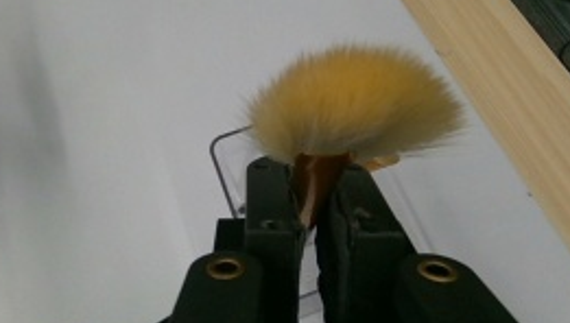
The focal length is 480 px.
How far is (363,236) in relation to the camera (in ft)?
0.25

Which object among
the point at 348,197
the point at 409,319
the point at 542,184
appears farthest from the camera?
the point at 542,184

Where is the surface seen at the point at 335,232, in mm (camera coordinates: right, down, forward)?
(9, 13, 87)

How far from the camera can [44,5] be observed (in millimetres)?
404

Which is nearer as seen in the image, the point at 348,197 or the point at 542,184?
the point at 348,197

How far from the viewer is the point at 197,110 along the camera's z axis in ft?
1.19

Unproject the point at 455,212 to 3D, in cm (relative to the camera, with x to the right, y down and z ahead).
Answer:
(11.5, 3.5, 32.9)

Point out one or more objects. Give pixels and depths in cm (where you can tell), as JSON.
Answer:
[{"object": "brush", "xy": [315, 182], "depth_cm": 9.3}, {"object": "wooden strip", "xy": [547, 114], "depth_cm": 38.7}, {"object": "holder", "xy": [230, 162]}, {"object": "fluffy yellow bristles", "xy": [354, 110], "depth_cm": 8.9}]

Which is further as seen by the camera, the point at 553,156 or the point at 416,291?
the point at 553,156

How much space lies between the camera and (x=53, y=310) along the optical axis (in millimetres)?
301

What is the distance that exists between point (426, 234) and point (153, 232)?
0.18 meters

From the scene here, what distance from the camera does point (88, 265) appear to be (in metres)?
0.31

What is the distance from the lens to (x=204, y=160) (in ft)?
1.13

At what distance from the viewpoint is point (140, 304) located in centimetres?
30.3

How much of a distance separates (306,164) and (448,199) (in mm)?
265

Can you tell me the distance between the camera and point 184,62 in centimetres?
38.0

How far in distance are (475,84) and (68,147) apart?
12.88 inches

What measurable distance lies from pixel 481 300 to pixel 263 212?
3.7 centimetres
